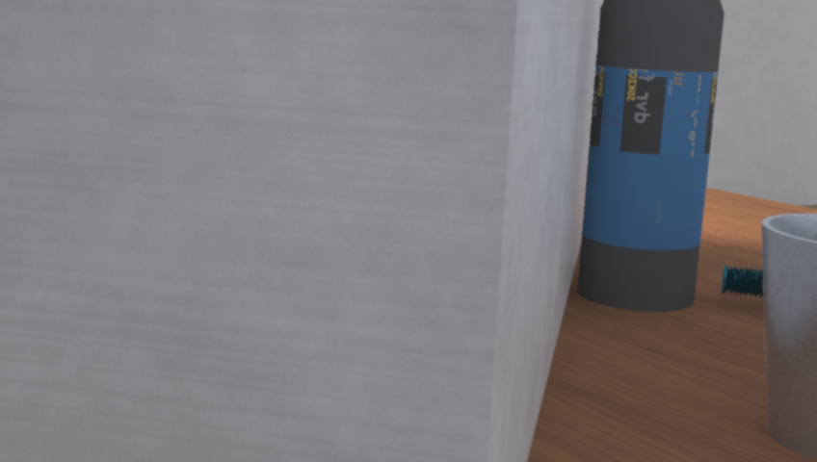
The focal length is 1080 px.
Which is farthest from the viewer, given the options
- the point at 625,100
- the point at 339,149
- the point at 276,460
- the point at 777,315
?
the point at 625,100

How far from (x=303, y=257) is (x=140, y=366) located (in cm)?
5.8

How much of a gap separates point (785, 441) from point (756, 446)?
0.041 feet

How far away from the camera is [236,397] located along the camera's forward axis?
29.5 cm

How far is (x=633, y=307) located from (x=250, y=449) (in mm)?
424

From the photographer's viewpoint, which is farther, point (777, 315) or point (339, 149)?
point (777, 315)

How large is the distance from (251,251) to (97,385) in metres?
0.06

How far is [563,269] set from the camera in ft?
2.00

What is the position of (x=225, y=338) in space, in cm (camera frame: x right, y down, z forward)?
(-4.9, 2.9, 29.2)

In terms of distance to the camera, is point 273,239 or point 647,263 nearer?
point 273,239

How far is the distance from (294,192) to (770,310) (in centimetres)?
26.8

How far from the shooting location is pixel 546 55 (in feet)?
1.18

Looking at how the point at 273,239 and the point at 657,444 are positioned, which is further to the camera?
the point at 657,444

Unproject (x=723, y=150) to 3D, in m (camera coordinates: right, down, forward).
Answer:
(1.451, -0.371, 4.975)

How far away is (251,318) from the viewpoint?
0.29 m

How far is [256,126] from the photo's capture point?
279 millimetres

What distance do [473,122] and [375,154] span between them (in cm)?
2.6

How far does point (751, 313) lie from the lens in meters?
0.69

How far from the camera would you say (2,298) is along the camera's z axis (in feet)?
1.00

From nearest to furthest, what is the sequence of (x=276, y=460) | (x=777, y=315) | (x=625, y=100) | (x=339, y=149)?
(x=339, y=149), (x=276, y=460), (x=777, y=315), (x=625, y=100)

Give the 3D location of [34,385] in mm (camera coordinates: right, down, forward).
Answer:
(-107, 44, 307)

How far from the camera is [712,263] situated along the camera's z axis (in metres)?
0.82

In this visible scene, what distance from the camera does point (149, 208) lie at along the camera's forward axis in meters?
0.29
